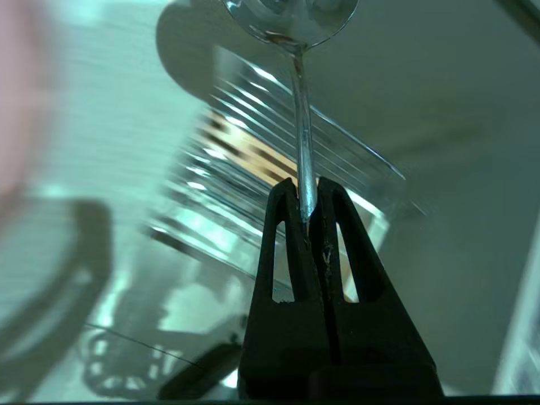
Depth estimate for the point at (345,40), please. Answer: around 512 mm
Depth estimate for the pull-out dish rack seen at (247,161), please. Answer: around 470 mm
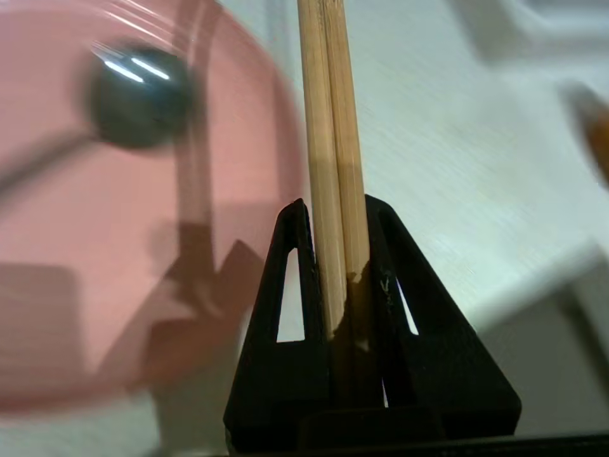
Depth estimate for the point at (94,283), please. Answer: around 160 mm
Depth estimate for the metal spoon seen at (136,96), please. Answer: around 187 mm
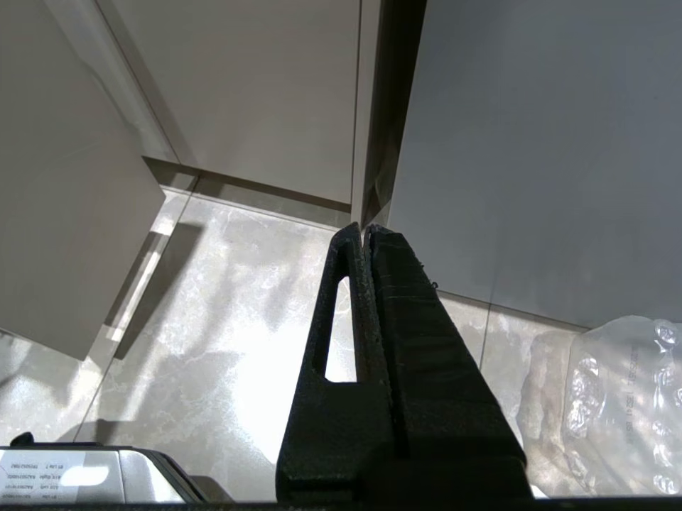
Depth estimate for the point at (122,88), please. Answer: around 660 mm
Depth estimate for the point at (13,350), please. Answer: around 768 mm
